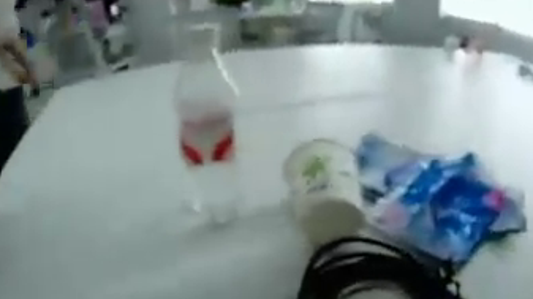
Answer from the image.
Operator: Would a robot be mistaken if it reported that the blue tissue pack appears right of the white paper cup in the camera image?
Robot: no
Operator: Would turning the camera right swing it away from or toward the blue tissue pack?
Robot: toward
